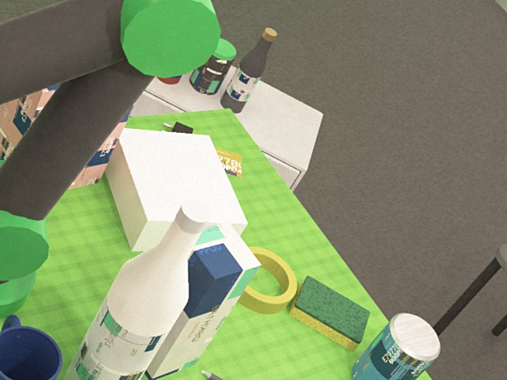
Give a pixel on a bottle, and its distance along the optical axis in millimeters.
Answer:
(141, 304), 935 millimeters

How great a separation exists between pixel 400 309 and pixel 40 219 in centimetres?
192.1

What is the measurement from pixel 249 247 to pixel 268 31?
3.213ft

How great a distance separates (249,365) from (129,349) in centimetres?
26.3

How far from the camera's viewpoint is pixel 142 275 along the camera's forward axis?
932 mm

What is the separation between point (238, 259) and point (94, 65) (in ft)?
0.923

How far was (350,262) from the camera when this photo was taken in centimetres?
285.0

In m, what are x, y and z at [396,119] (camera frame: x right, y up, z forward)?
(0.539, 0.264, 3.564)

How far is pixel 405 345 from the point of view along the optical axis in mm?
1183

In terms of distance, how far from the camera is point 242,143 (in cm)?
152.7

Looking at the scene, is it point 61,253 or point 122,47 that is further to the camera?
point 61,253

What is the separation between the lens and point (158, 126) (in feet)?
4.807

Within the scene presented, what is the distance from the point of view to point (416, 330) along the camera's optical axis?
1212 mm

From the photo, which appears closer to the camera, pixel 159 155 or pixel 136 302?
pixel 136 302

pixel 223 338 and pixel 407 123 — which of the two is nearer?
pixel 223 338

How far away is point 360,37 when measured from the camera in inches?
154.04

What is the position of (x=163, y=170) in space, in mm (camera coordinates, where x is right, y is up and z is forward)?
(-123, 27, 1295)

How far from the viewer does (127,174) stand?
1.272 meters
